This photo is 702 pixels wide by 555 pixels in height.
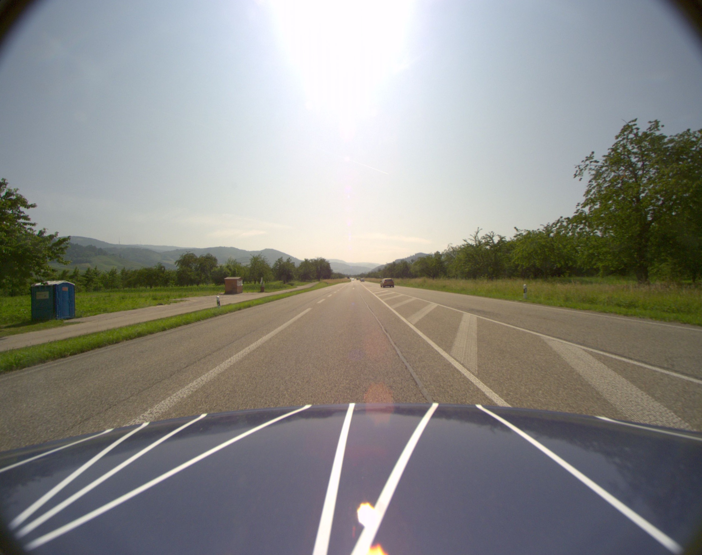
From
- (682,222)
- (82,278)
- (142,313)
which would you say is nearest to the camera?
(682,222)

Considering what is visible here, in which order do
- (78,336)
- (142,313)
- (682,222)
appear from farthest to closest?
1. (142,313)
2. (682,222)
3. (78,336)

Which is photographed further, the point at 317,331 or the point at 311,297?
the point at 311,297

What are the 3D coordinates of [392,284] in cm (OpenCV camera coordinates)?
(597, 59, 3708)

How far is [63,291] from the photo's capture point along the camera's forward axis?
14120mm

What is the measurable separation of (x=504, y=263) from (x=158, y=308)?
38927 mm

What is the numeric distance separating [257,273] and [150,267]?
94.2 ft

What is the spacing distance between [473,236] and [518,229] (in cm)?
1013

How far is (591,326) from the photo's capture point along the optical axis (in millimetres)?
7498

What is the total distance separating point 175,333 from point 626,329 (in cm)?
1386

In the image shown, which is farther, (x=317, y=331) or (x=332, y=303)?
(x=332, y=303)

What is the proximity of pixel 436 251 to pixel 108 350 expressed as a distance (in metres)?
62.3

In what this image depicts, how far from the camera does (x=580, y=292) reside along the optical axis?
532 inches

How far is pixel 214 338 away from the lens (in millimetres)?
7480

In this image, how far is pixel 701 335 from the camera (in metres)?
6.29

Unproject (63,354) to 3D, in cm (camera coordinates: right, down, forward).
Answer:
(-653, 167, 557)

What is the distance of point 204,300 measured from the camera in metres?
25.9

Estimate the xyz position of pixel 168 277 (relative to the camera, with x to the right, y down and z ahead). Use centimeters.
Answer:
(-5092, -69, 6812)

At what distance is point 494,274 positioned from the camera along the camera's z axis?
105 feet

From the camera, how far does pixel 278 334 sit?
25.4 feet

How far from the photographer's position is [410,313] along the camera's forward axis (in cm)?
1094

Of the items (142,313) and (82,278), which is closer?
(142,313)

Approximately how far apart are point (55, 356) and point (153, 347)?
1698 millimetres
